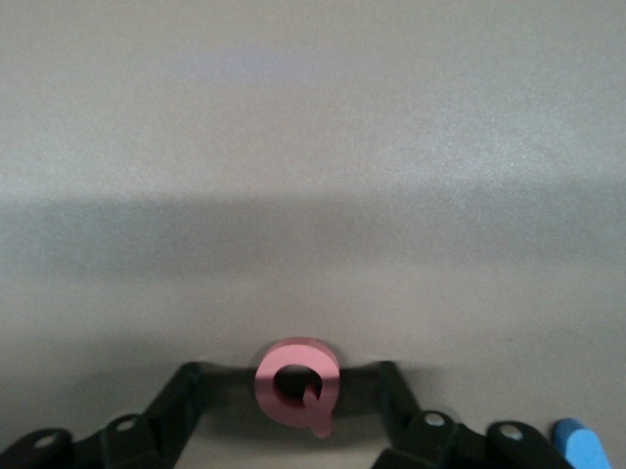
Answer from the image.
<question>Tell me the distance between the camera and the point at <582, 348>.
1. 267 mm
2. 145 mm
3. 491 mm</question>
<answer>2.</answer>
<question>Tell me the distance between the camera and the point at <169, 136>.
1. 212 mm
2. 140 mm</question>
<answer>2.</answer>
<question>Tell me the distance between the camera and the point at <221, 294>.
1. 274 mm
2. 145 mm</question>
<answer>2.</answer>
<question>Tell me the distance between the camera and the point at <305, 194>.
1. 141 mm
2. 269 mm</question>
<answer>1.</answer>
